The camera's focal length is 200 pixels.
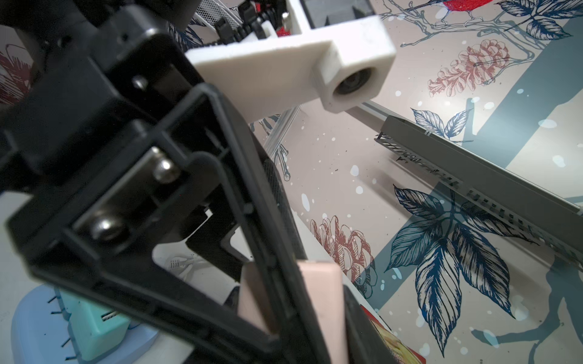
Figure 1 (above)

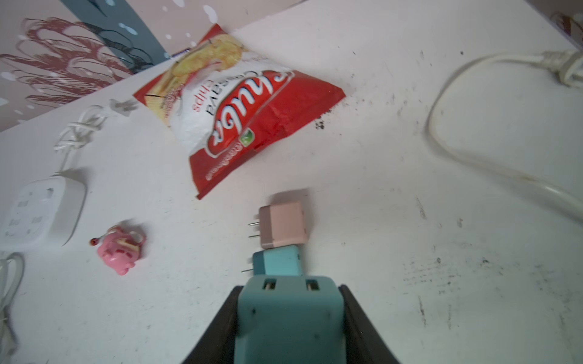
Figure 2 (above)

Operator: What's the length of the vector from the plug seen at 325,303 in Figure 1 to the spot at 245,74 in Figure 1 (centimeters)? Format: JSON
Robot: {"value_cm": 9.1}
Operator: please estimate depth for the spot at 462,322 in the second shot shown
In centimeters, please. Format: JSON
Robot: {"value_cm": 17.0}
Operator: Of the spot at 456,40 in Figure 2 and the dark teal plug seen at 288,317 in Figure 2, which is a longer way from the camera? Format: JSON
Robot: {"value": "spot at 456,40 in Figure 2"}
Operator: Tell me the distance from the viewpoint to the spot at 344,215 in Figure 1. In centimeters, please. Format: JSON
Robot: {"value_cm": 65.9}
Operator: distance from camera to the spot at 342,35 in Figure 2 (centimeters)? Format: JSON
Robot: {"value_cm": 30.8}
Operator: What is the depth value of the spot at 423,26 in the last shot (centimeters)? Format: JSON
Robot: {"value_cm": 28.0}
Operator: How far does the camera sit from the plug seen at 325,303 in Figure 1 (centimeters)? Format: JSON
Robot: {"value_cm": 7.4}
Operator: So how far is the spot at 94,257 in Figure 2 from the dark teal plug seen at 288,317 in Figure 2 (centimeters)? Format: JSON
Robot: {"value_cm": 33.4}
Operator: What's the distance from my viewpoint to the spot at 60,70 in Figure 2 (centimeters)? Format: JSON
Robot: {"value_cm": 39.0}
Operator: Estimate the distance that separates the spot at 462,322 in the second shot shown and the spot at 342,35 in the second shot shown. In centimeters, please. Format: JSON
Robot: {"value_cm": 34.9}
